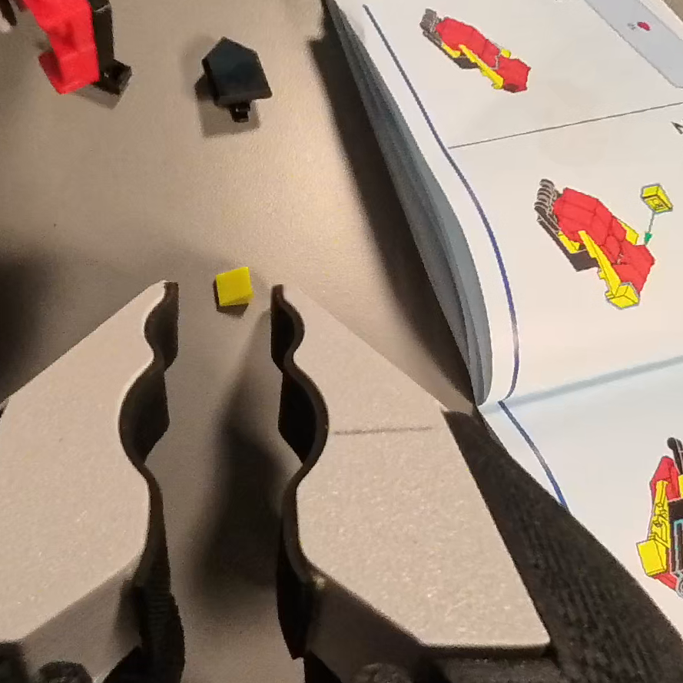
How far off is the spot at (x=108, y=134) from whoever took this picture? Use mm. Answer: 159 millimeters or so.
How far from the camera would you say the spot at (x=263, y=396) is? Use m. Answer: The depth is 0.149 meters.
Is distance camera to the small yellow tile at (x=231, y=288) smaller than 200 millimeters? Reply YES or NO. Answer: YES.
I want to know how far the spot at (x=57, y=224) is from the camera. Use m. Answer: The spot at (x=57, y=224) sits about 0.148 meters away.
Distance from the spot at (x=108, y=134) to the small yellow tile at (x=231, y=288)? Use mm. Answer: I'd say 57 millimeters.
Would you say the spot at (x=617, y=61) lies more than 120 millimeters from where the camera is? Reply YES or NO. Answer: YES.
